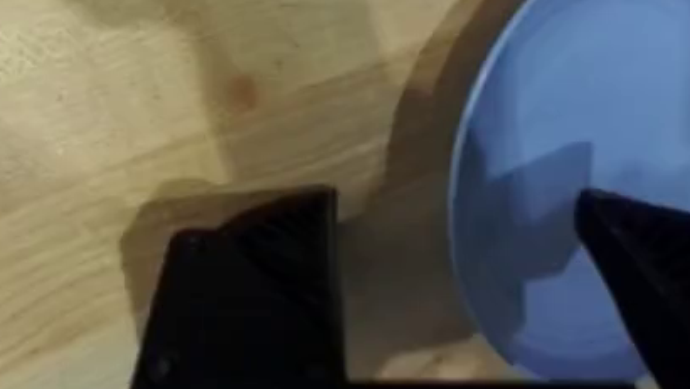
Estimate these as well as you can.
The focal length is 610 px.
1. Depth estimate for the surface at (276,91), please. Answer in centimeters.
19.4 centimeters
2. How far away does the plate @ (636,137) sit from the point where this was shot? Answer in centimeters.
25.5 centimeters
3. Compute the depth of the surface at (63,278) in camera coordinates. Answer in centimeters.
18.1 centimeters
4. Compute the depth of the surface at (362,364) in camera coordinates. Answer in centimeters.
23.1 centimeters
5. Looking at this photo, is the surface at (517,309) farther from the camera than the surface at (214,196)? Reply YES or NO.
YES
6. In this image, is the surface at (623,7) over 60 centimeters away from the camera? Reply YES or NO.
NO
